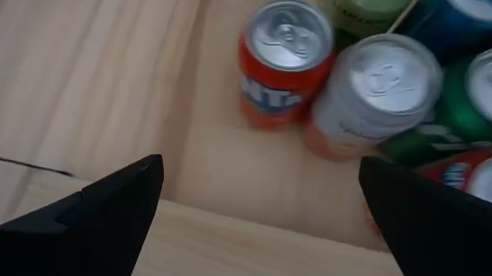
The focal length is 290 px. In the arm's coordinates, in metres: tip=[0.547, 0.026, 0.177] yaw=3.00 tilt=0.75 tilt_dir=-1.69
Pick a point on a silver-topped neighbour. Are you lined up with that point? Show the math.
Silver-topped neighbour: pixel (373, 93)
Spot straight below the gripper: (254, 212)
Gap right in the image ~ 0.070 m
Gap up in the image ~ 0.057 m
Image right, in the arm's axes = (cos(yaw), sin(yaw)) = (cos(3.00), sin(3.00)) = (-0.990, 0.141)
Image up, in the arm's axes = (-sin(yaw), cos(yaw)) = (-0.141, -0.990)
Move = gap right * image right + gap up * image up = 0.070 * (-0.990, 0.141) + 0.057 * (-0.141, -0.990) = (-0.077, -0.047) m
Target = tip + move = (0.547, 0.026) + (-0.077, -0.047) = (0.470, -0.021) m
Distance to move = sqrt((-0.077)**2 + (-0.047)**2) = 0.090 m
Lined up (within 0.02 m)? 0.090 >= 0.02, so no
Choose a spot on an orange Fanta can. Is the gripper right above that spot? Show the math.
Orange Fanta can: pixel (286, 63)
Spot straight below the gripper: (254, 212)
Gap right in the image ~ 0.017 m
Gap up in the image ~ 0.076 m
Image right, in the arm's axes = (cos(yaw), sin(yaw)) = (cos(3.00), sin(3.00)) = (-0.990, 0.141)
Image up, in the arm's axes = (-sin(yaw), cos(yaw)) = (-0.141, -0.990)
Move = gap right * image right + gap up * image up = 0.017 * (-0.990, 0.141) + 0.076 * (-0.141, -0.990) = (-0.028, -0.073) m
Target = tip + move = (0.547, 0.026) + (-0.028, -0.073) = (0.519, -0.047) m
Distance to move = sqrt((-0.028)**2 + (-0.073)**2) = 0.078 m
Lined up (within 0.02 m)? 0.078 >= 0.02, so no
